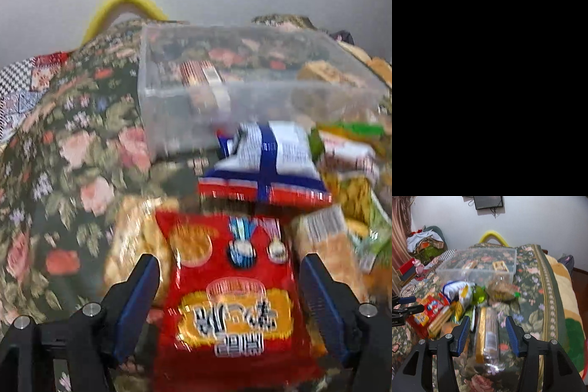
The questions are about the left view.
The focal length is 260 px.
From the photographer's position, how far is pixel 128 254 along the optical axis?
0.515ft

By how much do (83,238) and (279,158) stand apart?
0.531 ft

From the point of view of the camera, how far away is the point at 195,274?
0.137 metres

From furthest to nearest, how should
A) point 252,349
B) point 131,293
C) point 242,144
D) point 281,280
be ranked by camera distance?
point 242,144, point 281,280, point 252,349, point 131,293

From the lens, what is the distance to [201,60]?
1.048 feet

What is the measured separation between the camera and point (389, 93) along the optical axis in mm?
317

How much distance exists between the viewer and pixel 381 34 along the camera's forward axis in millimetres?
1346

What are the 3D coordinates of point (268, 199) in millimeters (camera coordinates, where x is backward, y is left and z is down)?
(-169, -49, 2)

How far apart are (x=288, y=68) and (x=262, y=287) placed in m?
0.336

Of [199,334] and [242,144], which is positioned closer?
[199,334]

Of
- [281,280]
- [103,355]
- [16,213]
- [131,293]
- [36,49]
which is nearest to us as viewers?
[103,355]

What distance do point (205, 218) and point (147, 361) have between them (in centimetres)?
10.0

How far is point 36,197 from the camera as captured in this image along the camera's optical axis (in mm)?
212

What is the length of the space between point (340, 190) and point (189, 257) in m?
0.115

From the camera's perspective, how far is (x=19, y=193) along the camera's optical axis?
0.270 meters

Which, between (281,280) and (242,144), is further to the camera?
(242,144)

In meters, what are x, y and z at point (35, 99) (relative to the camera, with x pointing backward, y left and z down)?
(-0.678, 0.530, -0.300)

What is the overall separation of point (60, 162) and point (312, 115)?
0.258 m

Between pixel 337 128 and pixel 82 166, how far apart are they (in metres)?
0.236

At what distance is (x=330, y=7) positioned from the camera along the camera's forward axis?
1.184m

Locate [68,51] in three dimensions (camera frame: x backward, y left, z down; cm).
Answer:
(-69.1, 44.3, -46.9)

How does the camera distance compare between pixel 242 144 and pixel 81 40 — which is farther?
pixel 81 40

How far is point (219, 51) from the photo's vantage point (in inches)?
12.11
